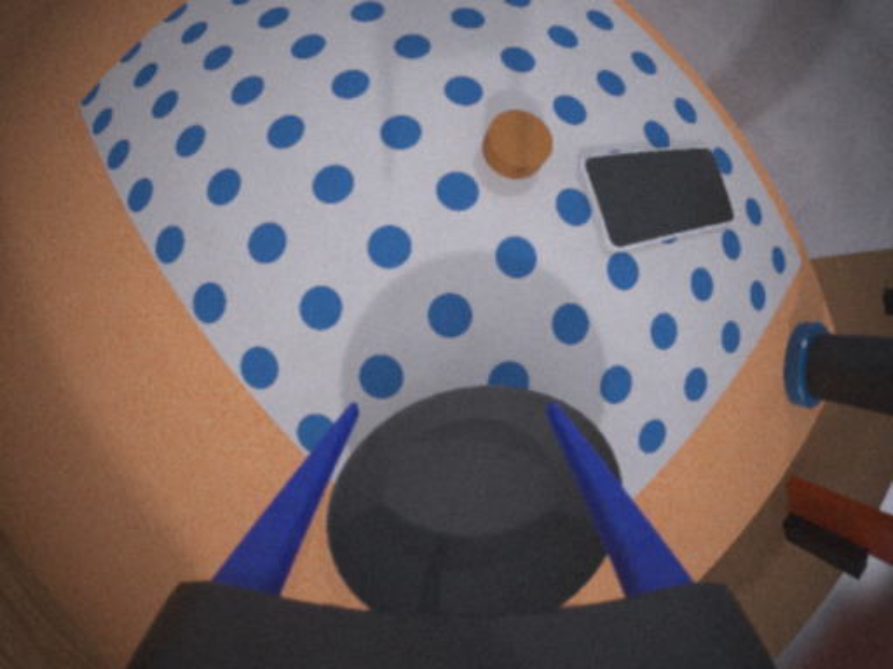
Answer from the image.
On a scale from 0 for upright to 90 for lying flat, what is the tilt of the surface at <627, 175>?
around 90 deg
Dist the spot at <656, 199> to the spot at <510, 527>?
around 9.9 inches
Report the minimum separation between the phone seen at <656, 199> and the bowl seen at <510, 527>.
around 4.4 inches
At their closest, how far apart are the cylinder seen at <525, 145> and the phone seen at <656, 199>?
around 1.0 inches
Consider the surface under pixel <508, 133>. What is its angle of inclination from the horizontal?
around 0 deg
